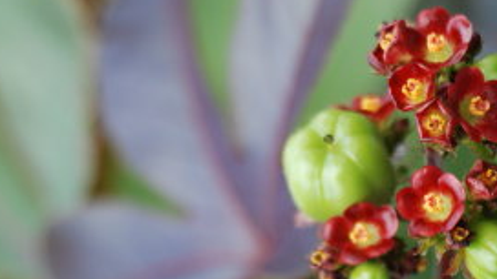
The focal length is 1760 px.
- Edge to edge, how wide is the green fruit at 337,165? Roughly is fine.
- 10 mm
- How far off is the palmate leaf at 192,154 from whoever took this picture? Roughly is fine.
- 233 mm
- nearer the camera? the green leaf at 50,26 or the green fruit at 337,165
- the green fruit
